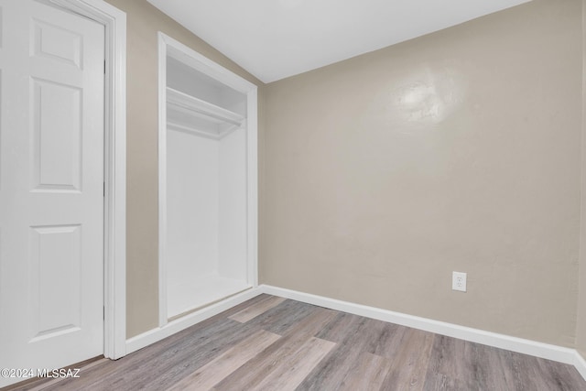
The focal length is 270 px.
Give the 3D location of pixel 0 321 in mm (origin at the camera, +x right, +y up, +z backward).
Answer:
(-1368, -591, -1244)

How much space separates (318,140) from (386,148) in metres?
0.63

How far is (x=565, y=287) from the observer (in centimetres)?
157

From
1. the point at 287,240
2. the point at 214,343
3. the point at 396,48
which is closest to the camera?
the point at 214,343

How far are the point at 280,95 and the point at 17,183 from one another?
2.09 m

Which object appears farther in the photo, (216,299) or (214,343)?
(216,299)

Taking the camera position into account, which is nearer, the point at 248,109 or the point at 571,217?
the point at 571,217

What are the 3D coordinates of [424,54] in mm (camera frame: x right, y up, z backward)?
(975, 1047, -1976)

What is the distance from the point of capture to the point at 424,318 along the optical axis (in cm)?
196

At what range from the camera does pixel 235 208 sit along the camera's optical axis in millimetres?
2922

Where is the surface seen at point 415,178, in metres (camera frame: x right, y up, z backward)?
(0.92, 0.13, -2.01)

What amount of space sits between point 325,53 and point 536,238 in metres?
2.00

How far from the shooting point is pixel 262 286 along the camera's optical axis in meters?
2.74

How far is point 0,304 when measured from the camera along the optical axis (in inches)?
49.1

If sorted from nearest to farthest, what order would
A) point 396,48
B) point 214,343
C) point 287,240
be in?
point 214,343
point 396,48
point 287,240

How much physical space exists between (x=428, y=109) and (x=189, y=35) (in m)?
1.87

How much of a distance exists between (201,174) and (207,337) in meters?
1.74

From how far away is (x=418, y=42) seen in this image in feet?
6.54

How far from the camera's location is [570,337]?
1544 millimetres

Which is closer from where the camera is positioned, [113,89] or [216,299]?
[113,89]

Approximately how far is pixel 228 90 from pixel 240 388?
9.11 feet

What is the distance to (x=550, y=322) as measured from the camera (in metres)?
1.59

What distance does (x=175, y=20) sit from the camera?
1893 millimetres
